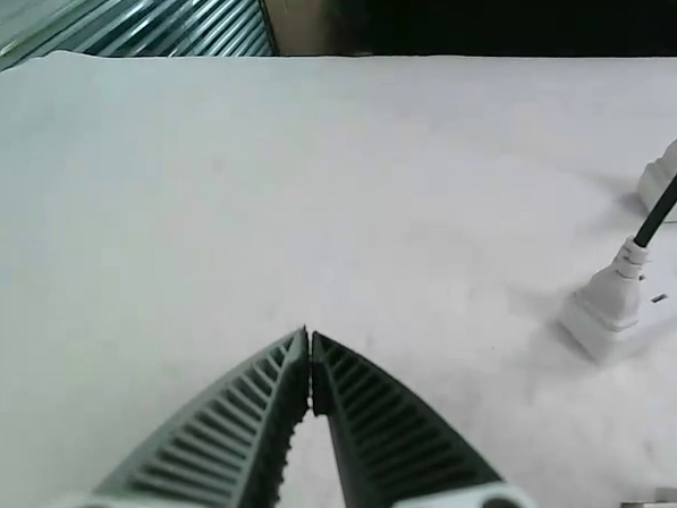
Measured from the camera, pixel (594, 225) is 23 centimetres away.
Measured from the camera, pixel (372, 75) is 32 centimetres away.
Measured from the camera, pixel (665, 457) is 17 centimetres away.
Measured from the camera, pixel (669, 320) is 20 centimetres away.
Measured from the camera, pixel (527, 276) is 22 centimetres away.
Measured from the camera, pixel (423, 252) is 23 centimetres away.
